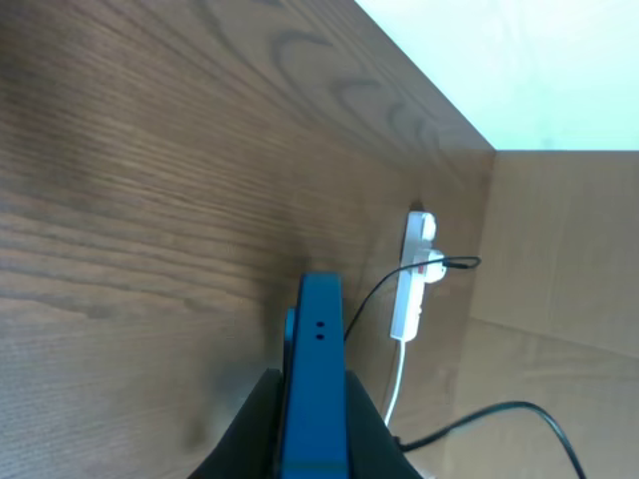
Determine whether point (x=193, y=220) or point (x=132, y=69) is closer to the camera. point (x=132, y=69)
From point (x=129, y=35), how far is point (x=510, y=425)? I need it in meters. Roughly is fine. 1.04 m
What's the distance from my viewpoint to point (x=9, y=103)? I need it in meters. Roughly is fine. 0.24 m
Please report the distance between the lens and point (x=510, y=425). I need it in meters. Roughly is fine. 0.96 m
whats closer to the camera point (x=405, y=407) or point (x=611, y=57) point (x=611, y=57)
depth of point (x=129, y=35)
I need it in meters. Roughly is fine. 0.29 m
